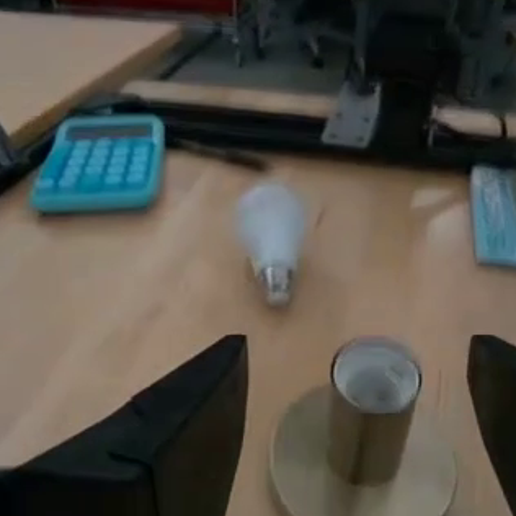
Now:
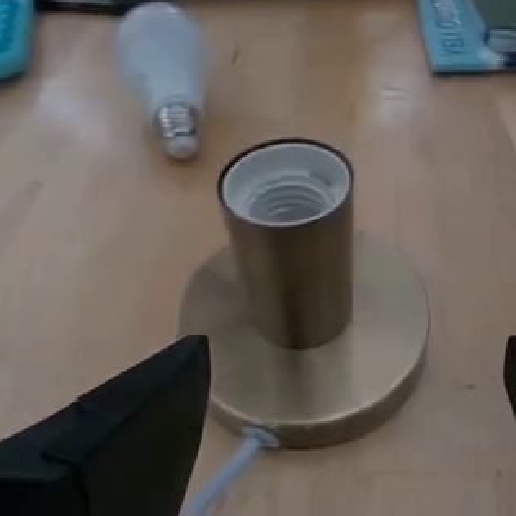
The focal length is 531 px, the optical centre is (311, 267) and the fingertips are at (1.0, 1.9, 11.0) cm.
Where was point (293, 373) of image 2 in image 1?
[350, 503]
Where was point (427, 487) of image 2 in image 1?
out of view
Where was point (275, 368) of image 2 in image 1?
[339, 497]
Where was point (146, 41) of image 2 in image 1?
[261, 212]
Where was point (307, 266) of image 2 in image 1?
[377, 428]
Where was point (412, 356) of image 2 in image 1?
[440, 508]
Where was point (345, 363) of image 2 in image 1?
[389, 504]
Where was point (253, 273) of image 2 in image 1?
[339, 427]
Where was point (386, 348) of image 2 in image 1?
[420, 498]
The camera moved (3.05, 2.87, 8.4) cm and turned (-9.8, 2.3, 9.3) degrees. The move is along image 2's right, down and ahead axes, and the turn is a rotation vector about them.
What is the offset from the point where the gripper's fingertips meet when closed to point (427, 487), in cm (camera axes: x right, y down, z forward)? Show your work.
Same point in image 1: out of view, so can't triangulate
Estimated depth ≈ 17.2 cm
Right of the camera = (x − centre x) × depth ÷ focal length = (427 − 311) × 17.2 ÷ 531 = 3.8 cm
Down from the camera = (y − centre y) × depth ÷ focal length = (487 − 267) × 17.2 ÷ 531 = 7.1 cm
Offset = (right, down, depth) − fingertips = (3.8, 7.1, 17.2) − (1.0, 1.9, 11.0) = (2.8, 5.2, 6.2) cm
Between the fingers? no
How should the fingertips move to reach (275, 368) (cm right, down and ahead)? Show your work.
Same point in image 1: (339, 497)
Lens distortion: small
Without the rotation = (339, 497) rotated by (9.8, -2.3, -9.3) degrees = (344, 390)
Parallax in x = 344 − 275 = 69 px
Pixels from centre = 344 − 311 = 33 px
Depth = (focal length × move right − pixels from centre × move ahead) ÷ parallax = (531 × 3.05 − 33 × 8.4) ÷ 69 = (1619.55 − 277.2) ÷ 69 = 1342.35 ÷ 69 = 19.5 cm
Right of the camera = (x − centre x) × depth ÷ focal length = (275 − 311) × 19.5 ÷ 531 = -1.3 cm
Down from the camera = (y − centre y) × depth ÷ focal length = (368 − 267) × 19.5 ÷ 531 = 3.7 cm
Offset = (right, down, depth) − fingertips = (-1.3, 3.7, 19.5) − (1.0, 1.9, 11.0) = (-2.3, 1.8, 8.5) cm
Between the fingers? no
